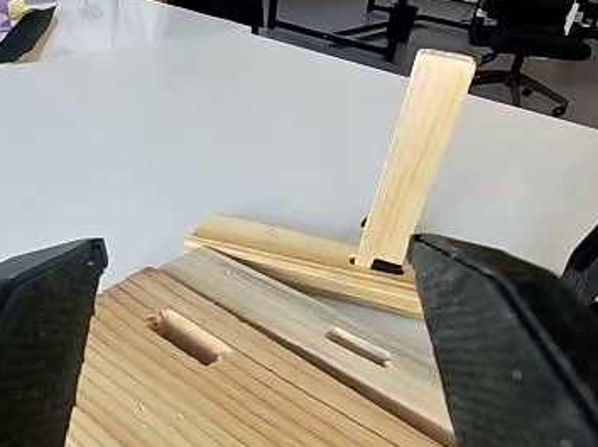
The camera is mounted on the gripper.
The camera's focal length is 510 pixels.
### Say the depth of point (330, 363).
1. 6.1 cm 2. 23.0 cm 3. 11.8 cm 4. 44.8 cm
2

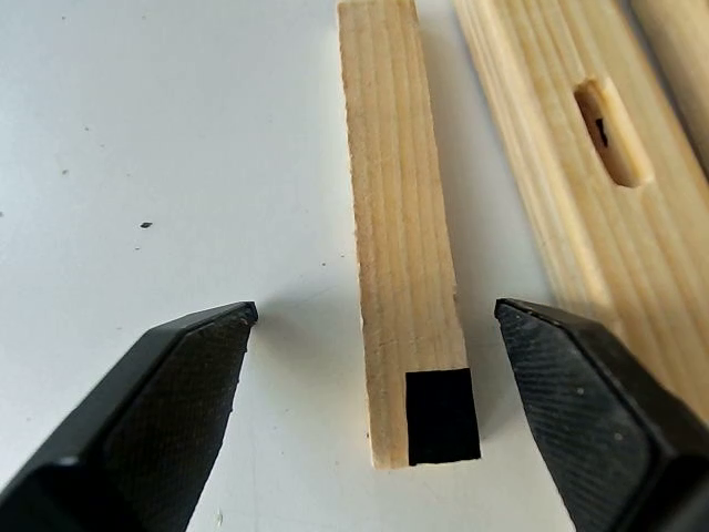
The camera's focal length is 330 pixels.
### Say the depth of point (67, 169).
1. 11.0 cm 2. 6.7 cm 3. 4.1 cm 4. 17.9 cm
1

